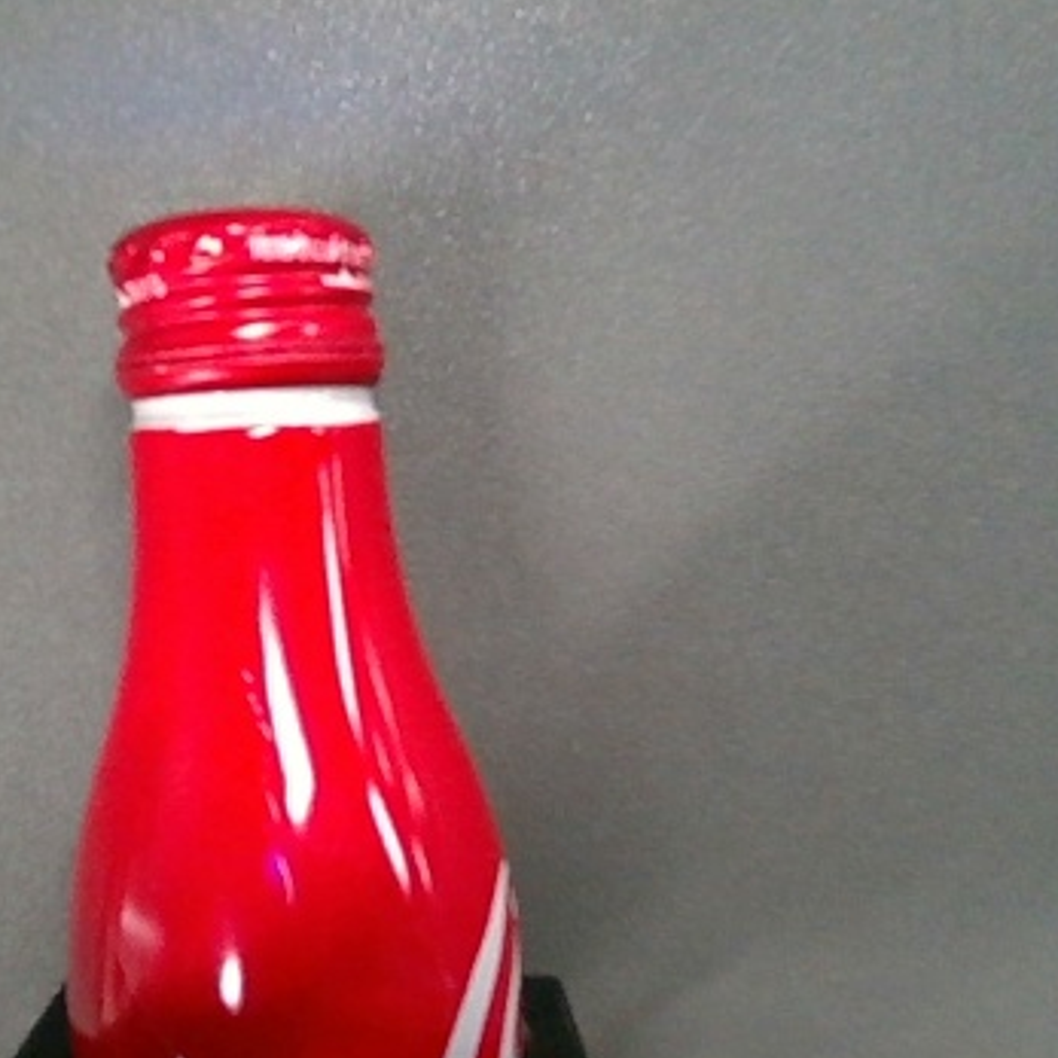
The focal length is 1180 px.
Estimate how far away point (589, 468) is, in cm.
15.9
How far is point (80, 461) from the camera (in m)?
0.15
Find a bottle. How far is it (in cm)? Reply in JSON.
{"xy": [294, 971], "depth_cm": 11.7}
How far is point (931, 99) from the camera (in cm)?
15.5
